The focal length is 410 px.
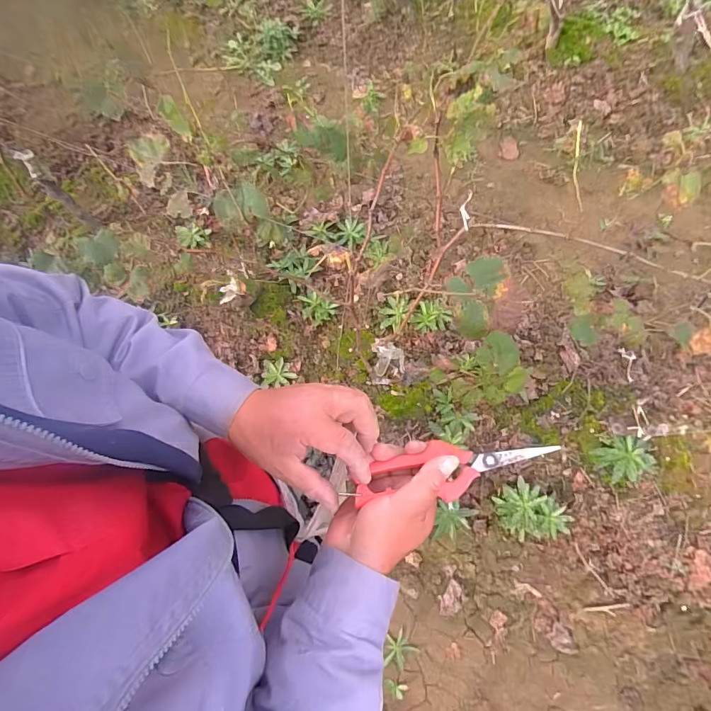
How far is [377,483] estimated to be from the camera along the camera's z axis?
1.328 feet

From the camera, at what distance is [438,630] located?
1238 millimetres

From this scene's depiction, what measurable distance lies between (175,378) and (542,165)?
191.9cm

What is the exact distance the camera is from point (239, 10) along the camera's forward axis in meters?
1.937

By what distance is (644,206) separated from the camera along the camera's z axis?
5.261 feet

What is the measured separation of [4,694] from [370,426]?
262 mm

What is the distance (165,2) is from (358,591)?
8.099 ft

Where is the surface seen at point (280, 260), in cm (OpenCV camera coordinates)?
(-29.0, -36.9, 158.6)

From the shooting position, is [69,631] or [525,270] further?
[525,270]

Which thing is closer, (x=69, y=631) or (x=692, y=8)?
(x=69, y=631)

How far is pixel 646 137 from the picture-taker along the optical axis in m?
1.732

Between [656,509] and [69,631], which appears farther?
[656,509]

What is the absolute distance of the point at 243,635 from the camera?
290 mm

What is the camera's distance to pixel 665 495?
1.297m

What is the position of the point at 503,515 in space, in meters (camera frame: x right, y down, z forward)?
(0.476, 0.514, 1.312)

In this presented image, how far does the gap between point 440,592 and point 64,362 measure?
129.9 centimetres

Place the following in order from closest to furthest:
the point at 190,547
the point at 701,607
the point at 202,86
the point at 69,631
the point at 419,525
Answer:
the point at 69,631, the point at 190,547, the point at 419,525, the point at 701,607, the point at 202,86

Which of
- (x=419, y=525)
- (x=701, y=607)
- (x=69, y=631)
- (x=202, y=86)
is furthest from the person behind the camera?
(x=202, y=86)

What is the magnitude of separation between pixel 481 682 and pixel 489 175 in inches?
74.37

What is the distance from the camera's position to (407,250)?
5.485 feet

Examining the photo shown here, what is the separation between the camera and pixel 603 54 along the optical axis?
5.824 feet

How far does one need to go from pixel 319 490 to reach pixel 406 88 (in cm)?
85.7

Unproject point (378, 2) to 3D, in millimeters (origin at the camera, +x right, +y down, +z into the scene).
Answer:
(112, -1711, 1982)
